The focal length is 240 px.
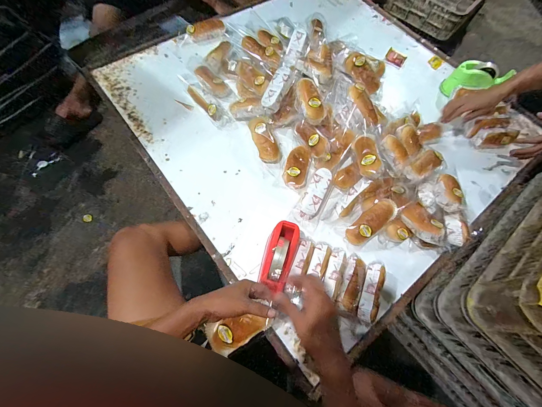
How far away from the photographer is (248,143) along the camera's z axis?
0.784 metres

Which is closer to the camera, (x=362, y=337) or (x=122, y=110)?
(x=362, y=337)

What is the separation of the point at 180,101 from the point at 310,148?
46.9 cm

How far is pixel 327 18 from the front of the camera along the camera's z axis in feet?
3.493

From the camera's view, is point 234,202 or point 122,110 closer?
point 234,202

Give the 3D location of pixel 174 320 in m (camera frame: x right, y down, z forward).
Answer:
(-0.160, 0.194, 0.406)

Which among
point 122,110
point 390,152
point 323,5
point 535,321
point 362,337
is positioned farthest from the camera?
point 323,5

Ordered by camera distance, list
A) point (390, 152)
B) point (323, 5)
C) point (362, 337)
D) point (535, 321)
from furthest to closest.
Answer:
point (323, 5), point (390, 152), point (362, 337), point (535, 321)

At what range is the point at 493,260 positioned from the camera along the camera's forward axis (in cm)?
53.0

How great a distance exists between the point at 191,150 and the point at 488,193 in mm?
937

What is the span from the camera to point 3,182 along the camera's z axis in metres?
0.992

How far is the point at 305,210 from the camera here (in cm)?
66.3

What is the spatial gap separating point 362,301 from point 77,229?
3.410 ft

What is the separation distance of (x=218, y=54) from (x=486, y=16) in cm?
234.8

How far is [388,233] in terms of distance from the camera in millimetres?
649

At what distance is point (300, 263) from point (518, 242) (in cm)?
47.1

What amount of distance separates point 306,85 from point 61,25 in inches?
57.18

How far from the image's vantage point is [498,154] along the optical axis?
0.817 metres

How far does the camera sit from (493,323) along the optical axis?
44.8cm

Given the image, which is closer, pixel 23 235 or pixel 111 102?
pixel 111 102

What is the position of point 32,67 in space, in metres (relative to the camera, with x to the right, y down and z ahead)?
(-0.982, -0.560, 1.002)

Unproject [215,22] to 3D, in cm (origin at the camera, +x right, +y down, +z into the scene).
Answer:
(-21.3, -69.8, 93.9)

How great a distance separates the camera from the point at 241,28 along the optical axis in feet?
3.092
